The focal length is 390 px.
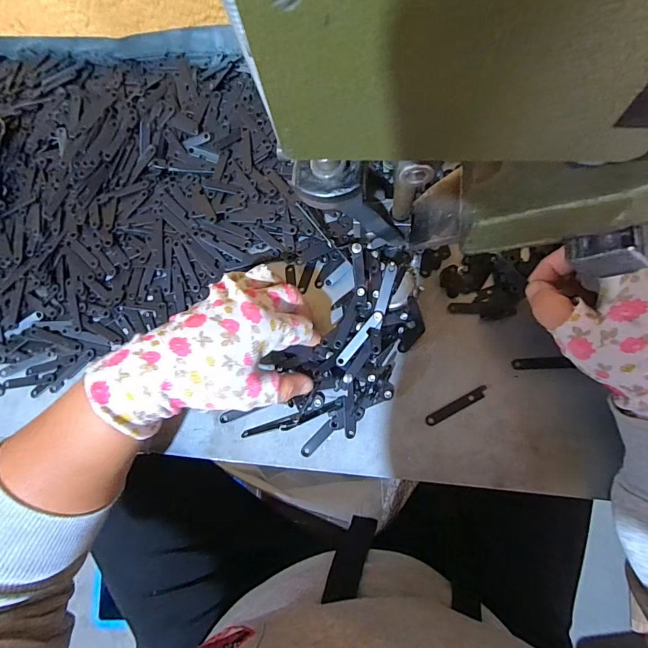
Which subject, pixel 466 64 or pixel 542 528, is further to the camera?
pixel 542 528

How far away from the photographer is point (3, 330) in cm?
36.0

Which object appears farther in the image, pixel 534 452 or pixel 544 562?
pixel 544 562

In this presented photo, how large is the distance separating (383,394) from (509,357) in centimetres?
10.7

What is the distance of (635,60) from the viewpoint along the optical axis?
2.89 inches

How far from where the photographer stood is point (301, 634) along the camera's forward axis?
0.280 meters

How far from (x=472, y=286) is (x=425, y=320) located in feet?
0.164

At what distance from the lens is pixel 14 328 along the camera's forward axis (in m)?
0.360

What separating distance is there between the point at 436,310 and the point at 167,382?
0.714 feet

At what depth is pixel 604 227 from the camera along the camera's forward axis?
0.125m

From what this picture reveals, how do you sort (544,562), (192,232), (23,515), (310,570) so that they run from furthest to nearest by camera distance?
(544,562) > (310,570) > (192,232) > (23,515)

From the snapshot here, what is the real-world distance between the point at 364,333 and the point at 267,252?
12.4cm

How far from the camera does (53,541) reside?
0.237 metres

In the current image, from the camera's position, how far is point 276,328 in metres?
0.263

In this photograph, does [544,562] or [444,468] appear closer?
[444,468]

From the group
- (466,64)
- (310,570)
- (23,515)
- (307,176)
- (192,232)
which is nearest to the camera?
(466,64)

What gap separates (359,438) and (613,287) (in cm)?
20.1

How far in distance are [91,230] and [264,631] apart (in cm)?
36.3

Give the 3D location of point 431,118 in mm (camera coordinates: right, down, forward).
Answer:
(25, -49, 92)

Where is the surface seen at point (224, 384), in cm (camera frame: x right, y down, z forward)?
(-6.3, 3.8, 24.6)

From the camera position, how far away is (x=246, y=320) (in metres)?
0.253

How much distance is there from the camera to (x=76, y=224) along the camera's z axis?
36.5 cm

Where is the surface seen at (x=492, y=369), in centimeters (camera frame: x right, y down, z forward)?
(13.6, 3.6, 31.3)
